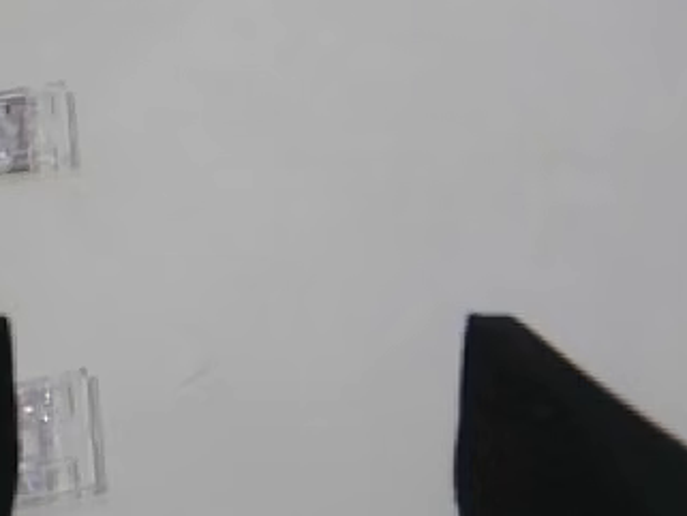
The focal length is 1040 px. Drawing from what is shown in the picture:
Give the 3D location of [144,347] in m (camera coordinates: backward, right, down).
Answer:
(-0.351, -0.067, 0.030)

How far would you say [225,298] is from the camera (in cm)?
36.4

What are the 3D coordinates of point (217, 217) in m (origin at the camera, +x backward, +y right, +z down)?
(-0.381, -0.046, -0.015)

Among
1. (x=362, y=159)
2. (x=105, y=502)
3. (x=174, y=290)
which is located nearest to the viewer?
(x=105, y=502)

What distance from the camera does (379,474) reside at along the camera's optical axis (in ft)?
1.11

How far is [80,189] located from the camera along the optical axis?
38.2cm

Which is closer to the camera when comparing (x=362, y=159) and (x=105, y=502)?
(x=105, y=502)

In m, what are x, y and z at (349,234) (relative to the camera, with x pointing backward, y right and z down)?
(-0.382, 0.002, -0.009)

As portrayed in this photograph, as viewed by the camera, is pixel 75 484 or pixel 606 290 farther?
pixel 606 290

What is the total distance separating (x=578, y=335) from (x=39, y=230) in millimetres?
193

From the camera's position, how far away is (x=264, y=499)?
330 millimetres

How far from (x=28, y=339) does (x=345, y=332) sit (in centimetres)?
10.8

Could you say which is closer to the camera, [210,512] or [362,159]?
[210,512]

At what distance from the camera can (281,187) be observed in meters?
0.39

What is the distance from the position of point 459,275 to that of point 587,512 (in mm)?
289

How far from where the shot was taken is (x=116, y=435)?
335 mm

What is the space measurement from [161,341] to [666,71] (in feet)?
0.77

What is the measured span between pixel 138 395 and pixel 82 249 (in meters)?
0.06

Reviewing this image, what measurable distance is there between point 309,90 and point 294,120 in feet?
0.05

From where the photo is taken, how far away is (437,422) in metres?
0.35

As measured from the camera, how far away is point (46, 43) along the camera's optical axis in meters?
0.42

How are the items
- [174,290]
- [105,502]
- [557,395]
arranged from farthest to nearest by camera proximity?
[174,290] > [105,502] > [557,395]

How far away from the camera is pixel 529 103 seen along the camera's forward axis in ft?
1.38
